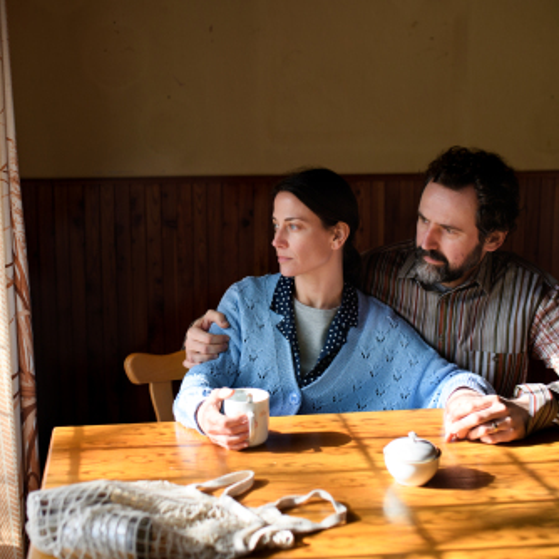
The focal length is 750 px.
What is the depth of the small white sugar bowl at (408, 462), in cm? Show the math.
Opposite edges: (383, 453), (441, 453)
True span ≈ 11.7 cm
Span in pixels = 441 − 383 = 58 px
Distance = focal length × true span ÷ span in pixels = 750 × 11.7 ÷ 58 = 151.3 cm
